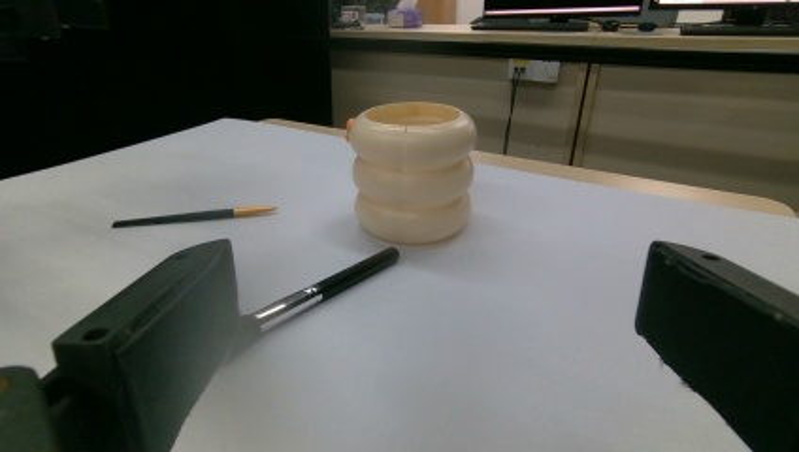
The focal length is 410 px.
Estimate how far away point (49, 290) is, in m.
0.295
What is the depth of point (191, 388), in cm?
6.8
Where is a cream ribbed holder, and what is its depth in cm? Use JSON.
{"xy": [411, 138], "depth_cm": 29.3}
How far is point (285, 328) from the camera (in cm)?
25.7
